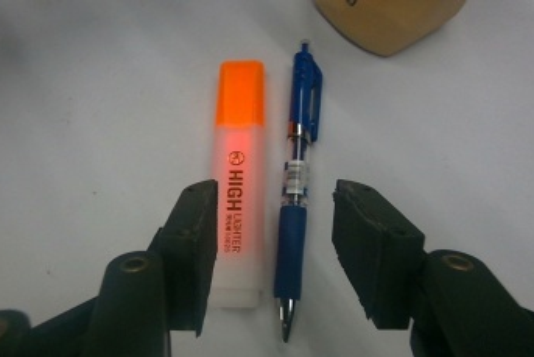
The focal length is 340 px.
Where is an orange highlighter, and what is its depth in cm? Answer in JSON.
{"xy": [237, 203], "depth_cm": 14.8}
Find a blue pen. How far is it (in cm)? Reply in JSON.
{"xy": [296, 187], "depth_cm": 15.0}
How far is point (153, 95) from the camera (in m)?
0.187
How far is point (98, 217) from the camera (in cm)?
16.4
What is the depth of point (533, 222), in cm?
14.3
